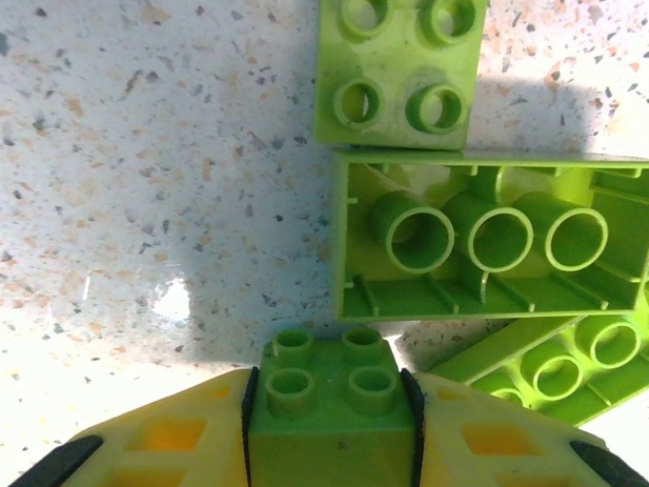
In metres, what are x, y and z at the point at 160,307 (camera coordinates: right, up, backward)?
(-0.040, -0.015, -0.099)

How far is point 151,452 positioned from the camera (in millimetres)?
58

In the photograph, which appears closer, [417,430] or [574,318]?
[417,430]

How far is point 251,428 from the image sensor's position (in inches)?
2.76

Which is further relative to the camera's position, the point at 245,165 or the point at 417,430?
the point at 245,165

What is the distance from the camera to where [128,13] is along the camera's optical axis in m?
0.079

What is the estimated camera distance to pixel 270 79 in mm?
85

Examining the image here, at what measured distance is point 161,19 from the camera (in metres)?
0.080

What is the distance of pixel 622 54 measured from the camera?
0.090 m

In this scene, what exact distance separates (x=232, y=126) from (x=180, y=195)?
0.76 inches

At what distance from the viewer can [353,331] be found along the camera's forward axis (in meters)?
0.093

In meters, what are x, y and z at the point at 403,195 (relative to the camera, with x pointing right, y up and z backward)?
(0.016, 0.010, -0.081)

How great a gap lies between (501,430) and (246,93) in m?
0.080

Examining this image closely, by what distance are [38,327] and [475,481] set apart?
100 millimetres

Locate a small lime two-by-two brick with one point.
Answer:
(327,398)

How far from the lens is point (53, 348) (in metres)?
0.100

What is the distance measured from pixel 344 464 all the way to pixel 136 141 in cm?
7.6

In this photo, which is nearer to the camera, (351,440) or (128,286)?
(351,440)
